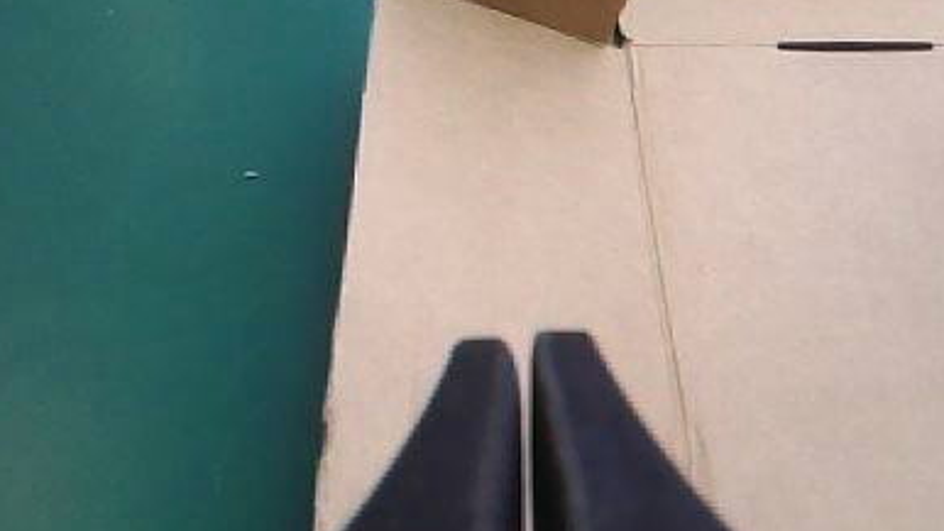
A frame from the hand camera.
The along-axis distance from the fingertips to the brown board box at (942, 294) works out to 21.8 cm.
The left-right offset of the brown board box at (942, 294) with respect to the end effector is 12.9 cm right.
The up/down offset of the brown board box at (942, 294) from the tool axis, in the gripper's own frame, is 11.0 cm down.
